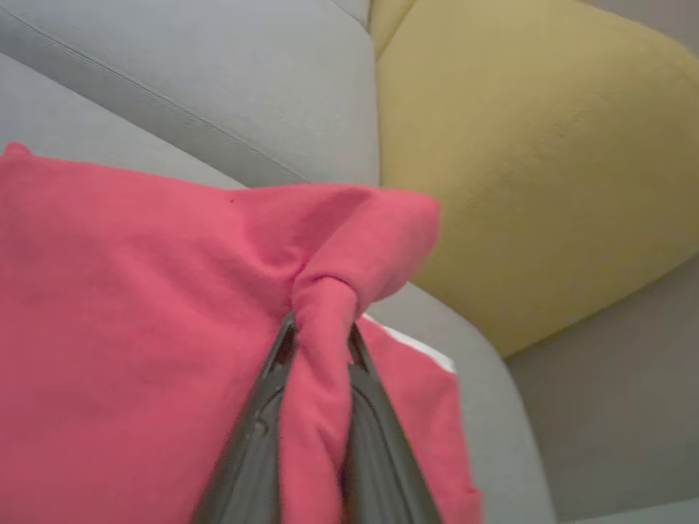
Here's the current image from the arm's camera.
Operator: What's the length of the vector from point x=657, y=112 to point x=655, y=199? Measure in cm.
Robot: 9.0
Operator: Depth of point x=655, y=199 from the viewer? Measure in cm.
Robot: 40.7
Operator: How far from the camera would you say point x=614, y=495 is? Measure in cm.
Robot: 46.2
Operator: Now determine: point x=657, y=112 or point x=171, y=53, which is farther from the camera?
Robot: point x=171, y=53
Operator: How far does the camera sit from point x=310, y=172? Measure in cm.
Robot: 47.3
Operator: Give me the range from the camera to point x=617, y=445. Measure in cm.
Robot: 47.3
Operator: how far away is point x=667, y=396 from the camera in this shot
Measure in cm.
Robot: 45.5
